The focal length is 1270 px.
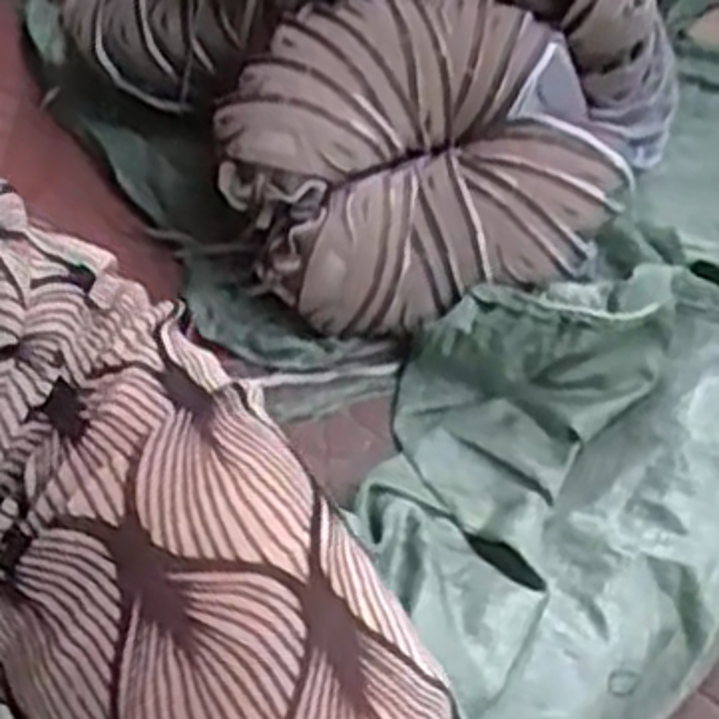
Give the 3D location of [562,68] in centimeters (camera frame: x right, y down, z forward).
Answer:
(21.5, -30.7, 132.9)

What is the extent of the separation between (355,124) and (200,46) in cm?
26.9

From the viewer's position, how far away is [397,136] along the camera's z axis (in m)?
1.202

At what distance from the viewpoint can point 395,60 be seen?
48.16 inches

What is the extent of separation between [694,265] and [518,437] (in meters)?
0.288

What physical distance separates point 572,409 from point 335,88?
37.7cm

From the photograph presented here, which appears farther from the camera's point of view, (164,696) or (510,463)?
(510,463)

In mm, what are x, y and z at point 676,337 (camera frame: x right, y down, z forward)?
(309, -21, 1230)

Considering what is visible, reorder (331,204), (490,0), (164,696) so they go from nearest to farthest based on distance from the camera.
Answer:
(164,696), (331,204), (490,0)

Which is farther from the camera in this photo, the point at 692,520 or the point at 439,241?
the point at 439,241

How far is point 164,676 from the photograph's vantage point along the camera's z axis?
22.1cm

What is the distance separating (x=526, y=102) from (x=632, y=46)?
0.413ft

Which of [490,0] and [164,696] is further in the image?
[490,0]

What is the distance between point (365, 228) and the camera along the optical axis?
115.5cm

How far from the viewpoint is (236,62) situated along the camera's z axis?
1.360 meters

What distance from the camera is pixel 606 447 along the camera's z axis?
1.166 m

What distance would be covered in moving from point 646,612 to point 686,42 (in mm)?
1050

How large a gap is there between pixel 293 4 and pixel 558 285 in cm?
39.6

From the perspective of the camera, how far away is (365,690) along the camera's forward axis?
0.215m

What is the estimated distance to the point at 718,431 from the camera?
111.6cm

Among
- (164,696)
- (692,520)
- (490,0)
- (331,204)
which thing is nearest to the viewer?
(164,696)

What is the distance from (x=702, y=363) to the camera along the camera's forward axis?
48.12 inches

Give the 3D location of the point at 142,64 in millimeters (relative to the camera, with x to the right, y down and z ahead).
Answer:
(-232, -315, 1356)
